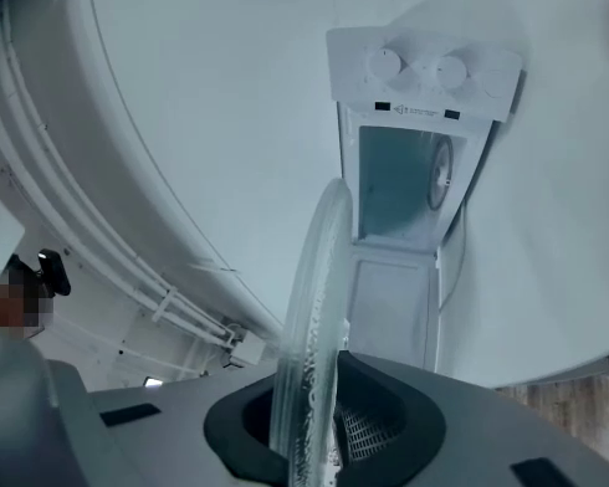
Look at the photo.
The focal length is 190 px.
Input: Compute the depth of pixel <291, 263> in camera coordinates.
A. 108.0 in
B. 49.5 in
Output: B
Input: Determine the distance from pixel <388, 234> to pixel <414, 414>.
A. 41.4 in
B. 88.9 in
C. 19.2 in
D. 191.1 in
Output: C
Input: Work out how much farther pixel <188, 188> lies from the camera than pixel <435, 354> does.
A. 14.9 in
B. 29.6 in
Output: B
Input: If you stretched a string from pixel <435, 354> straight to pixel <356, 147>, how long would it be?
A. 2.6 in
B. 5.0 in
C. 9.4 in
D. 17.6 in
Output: D
